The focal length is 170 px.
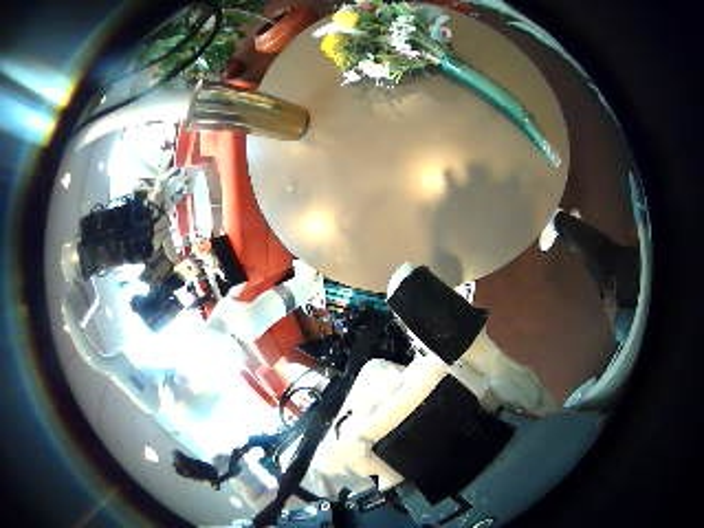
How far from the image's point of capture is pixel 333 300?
587 mm

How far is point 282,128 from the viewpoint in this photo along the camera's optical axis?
0.310 m

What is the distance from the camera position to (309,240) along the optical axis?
0.457m

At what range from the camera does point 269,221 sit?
526 millimetres

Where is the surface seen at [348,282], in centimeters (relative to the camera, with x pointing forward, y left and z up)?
(43.0, -0.4, -5.8)

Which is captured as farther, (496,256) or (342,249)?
(342,249)

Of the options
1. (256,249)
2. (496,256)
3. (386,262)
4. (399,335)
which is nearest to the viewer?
(496,256)

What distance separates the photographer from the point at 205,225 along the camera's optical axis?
5.513 ft

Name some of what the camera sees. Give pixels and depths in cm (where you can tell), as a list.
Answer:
- bouquet (383, 38)
- round table (416, 177): 27.5 cm

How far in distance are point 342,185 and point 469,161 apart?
263 mm

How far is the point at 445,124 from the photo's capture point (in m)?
0.214

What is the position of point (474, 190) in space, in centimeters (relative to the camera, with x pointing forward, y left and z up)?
(23.0, -21.9, 12.1)

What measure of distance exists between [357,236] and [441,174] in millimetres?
214

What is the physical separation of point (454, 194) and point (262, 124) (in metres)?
0.412

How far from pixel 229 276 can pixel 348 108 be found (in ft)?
3.541

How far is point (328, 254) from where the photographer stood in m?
0.435

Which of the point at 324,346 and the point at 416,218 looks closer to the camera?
the point at 416,218

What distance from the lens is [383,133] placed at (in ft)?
0.904
